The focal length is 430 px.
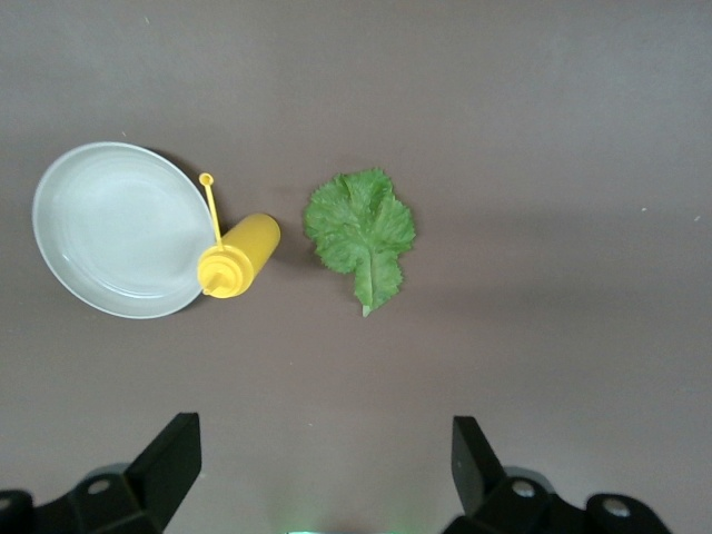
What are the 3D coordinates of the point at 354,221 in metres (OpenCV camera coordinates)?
(-0.005, -0.051, 0.469)

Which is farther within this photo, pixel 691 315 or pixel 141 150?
pixel 691 315

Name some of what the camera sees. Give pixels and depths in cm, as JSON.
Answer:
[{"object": "green lettuce leaf", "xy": [363, 229], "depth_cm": 47.0}, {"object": "yellow squeeze bottle", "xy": [239, 256], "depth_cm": 35.8}, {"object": "beige plate", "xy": [110, 227], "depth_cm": 48.4}]

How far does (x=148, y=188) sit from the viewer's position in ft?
1.54

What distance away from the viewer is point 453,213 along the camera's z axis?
0.48 meters

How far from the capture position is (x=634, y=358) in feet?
1.79

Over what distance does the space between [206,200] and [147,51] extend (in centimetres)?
15.7

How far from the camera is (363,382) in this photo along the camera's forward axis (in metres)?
0.55

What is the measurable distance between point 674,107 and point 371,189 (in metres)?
0.33

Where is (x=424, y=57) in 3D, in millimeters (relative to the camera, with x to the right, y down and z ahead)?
(66, -214, 433)

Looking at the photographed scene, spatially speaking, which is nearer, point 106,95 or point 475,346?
point 106,95

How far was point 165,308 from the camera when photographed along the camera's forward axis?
19.63 inches

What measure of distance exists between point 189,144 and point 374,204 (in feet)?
0.68

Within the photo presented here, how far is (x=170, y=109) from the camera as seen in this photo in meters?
0.45

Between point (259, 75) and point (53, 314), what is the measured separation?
38.3cm

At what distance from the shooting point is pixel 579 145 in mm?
460

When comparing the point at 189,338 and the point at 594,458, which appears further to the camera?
the point at 594,458

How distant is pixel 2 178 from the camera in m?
0.47
